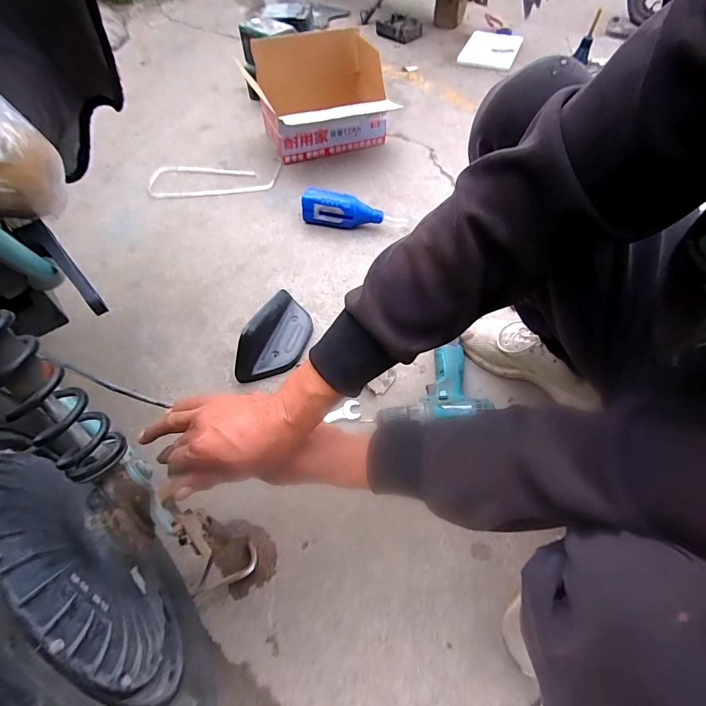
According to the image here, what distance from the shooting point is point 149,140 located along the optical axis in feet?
3.668

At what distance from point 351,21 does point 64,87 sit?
153.7cm

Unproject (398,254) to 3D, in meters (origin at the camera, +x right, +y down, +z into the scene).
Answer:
(0.036, -0.079, 0.305)

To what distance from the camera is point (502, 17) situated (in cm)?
160.3

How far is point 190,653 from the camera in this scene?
37.2 centimetres

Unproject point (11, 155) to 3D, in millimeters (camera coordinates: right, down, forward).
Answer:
(-319, -184, 357)

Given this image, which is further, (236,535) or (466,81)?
(466,81)

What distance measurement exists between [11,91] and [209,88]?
2.866 feet

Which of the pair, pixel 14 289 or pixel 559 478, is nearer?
pixel 559 478

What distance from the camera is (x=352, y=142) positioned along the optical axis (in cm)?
107.0

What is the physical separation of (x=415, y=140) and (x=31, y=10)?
2.859ft

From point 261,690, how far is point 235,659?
4.6 cm

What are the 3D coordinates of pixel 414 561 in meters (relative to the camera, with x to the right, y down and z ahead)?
(0.083, 0.284, 0.521)

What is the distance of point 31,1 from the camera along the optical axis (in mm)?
538

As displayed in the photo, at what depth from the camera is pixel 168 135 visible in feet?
3.753

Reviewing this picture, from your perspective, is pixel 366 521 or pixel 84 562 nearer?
pixel 84 562

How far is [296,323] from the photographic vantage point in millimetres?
733

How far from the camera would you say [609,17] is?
5.179ft

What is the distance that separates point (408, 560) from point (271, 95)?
1.236 metres

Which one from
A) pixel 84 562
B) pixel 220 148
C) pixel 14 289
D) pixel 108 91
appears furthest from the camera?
pixel 220 148

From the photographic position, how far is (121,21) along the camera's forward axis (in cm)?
162.8

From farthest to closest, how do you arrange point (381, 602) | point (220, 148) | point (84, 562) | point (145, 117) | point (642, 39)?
point (145, 117) → point (220, 148) → point (381, 602) → point (84, 562) → point (642, 39)

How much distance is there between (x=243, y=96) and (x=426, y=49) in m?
0.716
